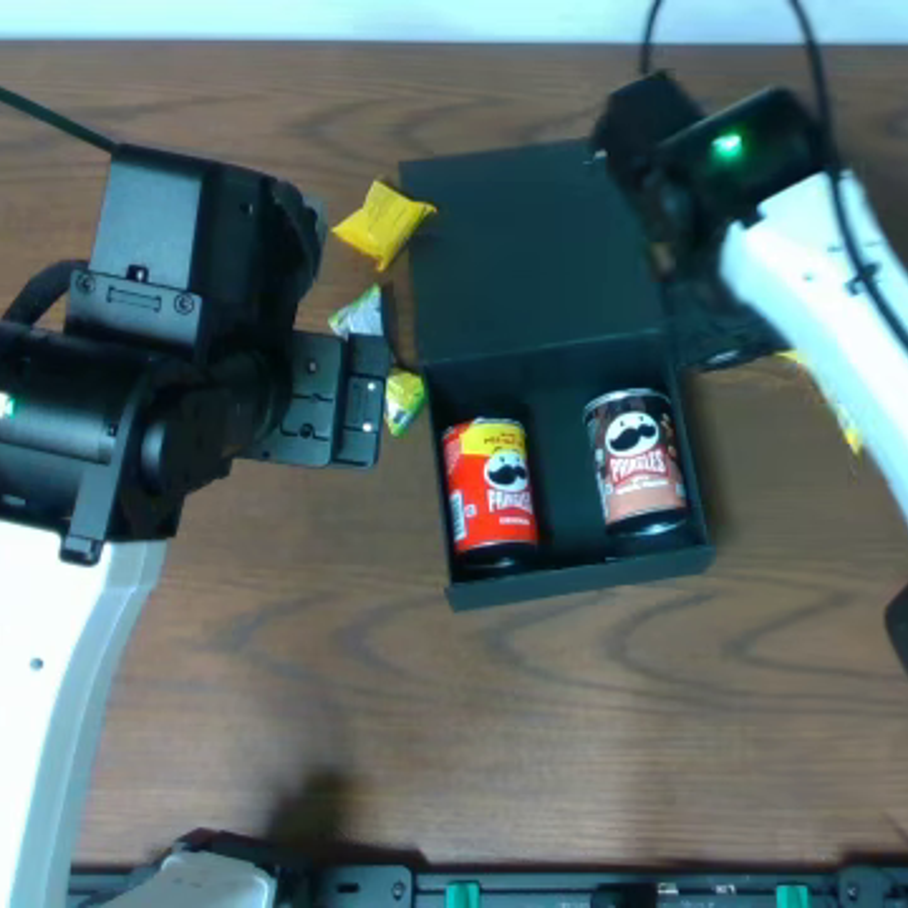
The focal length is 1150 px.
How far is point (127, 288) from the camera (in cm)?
42.2
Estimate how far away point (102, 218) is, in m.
0.420
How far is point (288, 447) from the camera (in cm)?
55.5
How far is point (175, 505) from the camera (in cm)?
41.4
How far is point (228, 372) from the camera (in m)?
0.466
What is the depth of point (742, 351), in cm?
71.2
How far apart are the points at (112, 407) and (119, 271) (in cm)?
7.7
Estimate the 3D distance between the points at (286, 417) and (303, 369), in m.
0.025
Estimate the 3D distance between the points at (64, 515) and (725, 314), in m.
0.392
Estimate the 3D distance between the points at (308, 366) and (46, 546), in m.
0.199
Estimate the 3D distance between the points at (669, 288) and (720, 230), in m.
0.189
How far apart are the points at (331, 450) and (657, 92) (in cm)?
26.0
